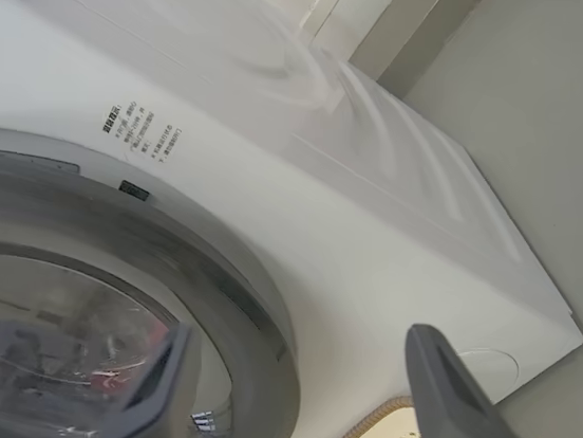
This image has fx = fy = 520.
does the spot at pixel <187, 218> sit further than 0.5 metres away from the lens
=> No
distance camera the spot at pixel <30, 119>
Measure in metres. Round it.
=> Approx. 0.32 metres
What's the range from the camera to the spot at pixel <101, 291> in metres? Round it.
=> Approx. 0.39 metres
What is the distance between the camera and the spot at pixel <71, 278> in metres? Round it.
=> Approx. 0.38 metres
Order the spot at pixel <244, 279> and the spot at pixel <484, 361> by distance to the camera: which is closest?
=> The spot at pixel <244, 279>
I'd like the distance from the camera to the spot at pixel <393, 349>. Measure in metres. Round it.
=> Approx. 0.46 metres
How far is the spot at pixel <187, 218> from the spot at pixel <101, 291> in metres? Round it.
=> Approx. 0.10 metres
